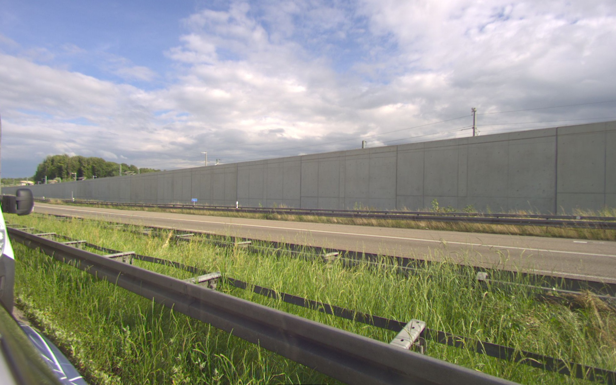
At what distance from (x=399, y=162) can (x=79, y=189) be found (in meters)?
78.8

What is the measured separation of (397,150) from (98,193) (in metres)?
65.7

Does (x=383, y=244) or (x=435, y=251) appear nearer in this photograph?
(x=435, y=251)

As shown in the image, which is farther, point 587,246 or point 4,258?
point 587,246

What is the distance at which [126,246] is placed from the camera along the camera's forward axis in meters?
7.03

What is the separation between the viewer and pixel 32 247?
631 cm

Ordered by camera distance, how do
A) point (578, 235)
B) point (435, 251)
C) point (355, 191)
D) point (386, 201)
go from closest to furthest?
point (435, 251) → point (578, 235) → point (386, 201) → point (355, 191)

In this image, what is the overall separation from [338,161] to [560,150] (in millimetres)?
15610

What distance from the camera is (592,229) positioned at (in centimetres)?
1347

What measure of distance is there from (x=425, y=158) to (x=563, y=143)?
8021 millimetres

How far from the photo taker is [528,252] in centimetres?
956

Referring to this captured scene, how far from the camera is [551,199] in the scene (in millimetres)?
19208

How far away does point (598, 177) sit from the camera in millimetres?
17864

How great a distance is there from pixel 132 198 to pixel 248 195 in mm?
31229

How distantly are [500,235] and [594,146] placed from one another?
31.0ft

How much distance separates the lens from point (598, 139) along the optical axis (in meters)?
17.9

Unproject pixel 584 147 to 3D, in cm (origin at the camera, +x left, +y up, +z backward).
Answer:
(-1601, 245, -1825)

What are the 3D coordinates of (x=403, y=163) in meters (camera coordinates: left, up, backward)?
(-7.87, 2.16, -25.05)

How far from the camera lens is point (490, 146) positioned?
21.3 metres

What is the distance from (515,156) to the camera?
20.4 metres

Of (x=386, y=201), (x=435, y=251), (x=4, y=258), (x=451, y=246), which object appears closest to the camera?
(x=4, y=258)

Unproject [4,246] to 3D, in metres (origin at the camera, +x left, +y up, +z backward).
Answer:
(3.41, -0.61, -3.65)

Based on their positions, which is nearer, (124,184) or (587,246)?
(587,246)
